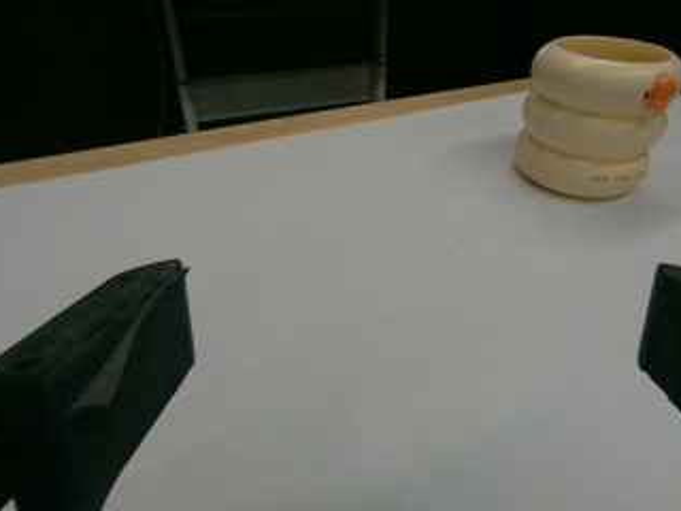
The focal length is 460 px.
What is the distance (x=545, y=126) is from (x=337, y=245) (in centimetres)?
17.8

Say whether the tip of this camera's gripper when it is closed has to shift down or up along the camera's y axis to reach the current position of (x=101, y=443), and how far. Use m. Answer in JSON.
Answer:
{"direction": "down", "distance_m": 0.017}

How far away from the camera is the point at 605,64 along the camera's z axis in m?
0.29

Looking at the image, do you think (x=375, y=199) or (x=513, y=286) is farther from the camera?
(x=375, y=199)

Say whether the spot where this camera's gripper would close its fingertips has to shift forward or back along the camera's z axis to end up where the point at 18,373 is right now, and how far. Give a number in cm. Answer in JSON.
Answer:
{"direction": "back", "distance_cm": 5.8}

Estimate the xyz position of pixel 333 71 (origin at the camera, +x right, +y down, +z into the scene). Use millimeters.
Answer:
(-25, -698, 1757)

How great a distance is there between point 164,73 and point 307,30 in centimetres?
51.3

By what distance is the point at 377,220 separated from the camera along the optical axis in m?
0.32

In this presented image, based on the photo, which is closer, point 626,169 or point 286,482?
point 286,482

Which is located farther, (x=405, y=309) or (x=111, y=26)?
(x=111, y=26)

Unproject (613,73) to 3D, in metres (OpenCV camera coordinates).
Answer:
(0.177, -0.117, 0.285)

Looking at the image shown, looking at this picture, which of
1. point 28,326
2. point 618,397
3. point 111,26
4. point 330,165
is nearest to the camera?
point 618,397

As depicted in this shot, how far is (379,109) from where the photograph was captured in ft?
1.80

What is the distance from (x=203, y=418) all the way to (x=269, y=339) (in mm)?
49

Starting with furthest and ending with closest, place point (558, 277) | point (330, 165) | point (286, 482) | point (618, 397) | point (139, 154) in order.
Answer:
point (139, 154)
point (330, 165)
point (558, 277)
point (618, 397)
point (286, 482)

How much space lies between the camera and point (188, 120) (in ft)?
5.17

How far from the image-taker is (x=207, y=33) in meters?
1.53

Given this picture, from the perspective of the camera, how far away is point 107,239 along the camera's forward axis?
0.30 m

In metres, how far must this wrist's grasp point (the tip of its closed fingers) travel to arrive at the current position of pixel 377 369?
0.11

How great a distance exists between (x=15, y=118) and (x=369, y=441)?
5.614 ft

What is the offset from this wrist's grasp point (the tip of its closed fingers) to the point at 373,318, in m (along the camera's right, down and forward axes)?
(0.001, 0.025, 0.130)

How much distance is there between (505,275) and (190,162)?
268mm

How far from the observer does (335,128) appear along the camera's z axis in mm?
453

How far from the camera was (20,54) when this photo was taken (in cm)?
136.4

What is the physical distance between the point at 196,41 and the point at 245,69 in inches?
7.11

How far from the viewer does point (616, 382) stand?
0.21 metres

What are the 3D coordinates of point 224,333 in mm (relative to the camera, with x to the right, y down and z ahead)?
(-57, 39, 235)
